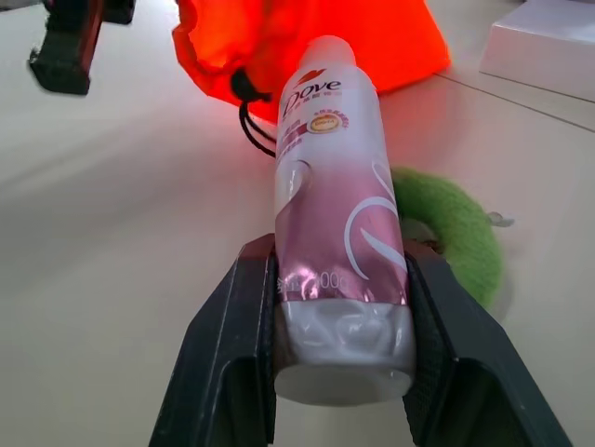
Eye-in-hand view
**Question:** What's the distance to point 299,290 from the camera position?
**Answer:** 6.9 centimetres

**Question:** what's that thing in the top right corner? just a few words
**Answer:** part of a white box

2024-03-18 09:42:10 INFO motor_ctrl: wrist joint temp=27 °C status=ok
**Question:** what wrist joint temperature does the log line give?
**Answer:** the wrist joint temperature is 27 °c.

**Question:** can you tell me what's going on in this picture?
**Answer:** a black gripper is holding a pink and white dove bottle above a pale surface, with a bright orange drawstring bag, a fuzzy green ring and a white box nearby.

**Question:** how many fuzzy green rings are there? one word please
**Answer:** one

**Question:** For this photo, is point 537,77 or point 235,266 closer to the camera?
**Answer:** point 235,266

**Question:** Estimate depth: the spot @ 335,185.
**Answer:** 8.3 centimetres

